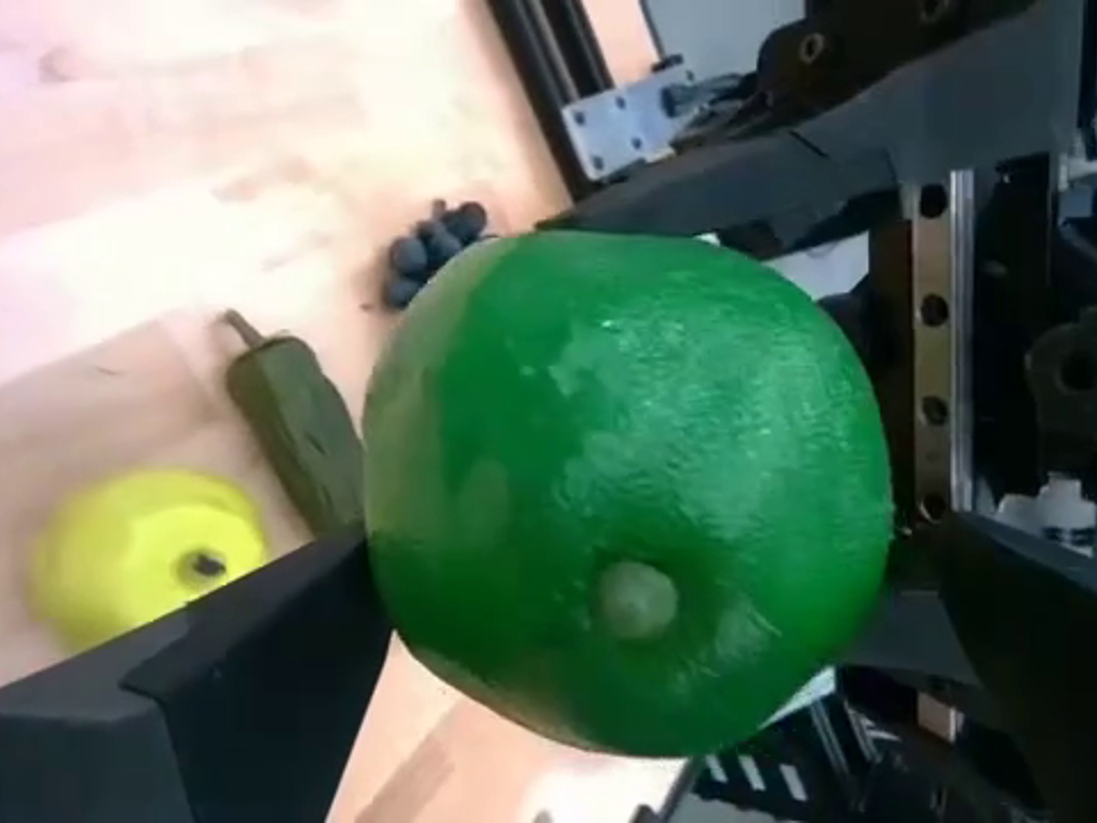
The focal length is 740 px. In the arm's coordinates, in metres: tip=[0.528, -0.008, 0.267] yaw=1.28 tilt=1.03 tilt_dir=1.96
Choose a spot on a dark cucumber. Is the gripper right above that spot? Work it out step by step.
Dark cucumber: at (279, 387)
Going straight down, the gripper lands at: (123, 568)
Gap right in the picture: about 0.061 m
Gap up in the picture: about 0.077 m
Picture right, in the arm's axes = (cos(yaw), sin(yaw)) = (cos(1.28), sin(1.28)) = (0.287, 0.958)
Picture up, in the arm's axes = (-sin(yaw), cos(yaw)) = (-0.958, 0.287)
Move = gap right * picture right + gap up * picture up = 0.061 * (0.287, 0.958) + 0.077 * (-0.958, 0.287) = (-0.056, 0.081) m
Goal = tip + move = (0.528, -0.008) + (-0.056, 0.081) = (0.472, 0.073) m
Length of the move = sqrt((-0.056)^2 + 0.081^2) = 0.098 m
Lined up (within 0.02 m)? 0.098 >= 0.02, so no
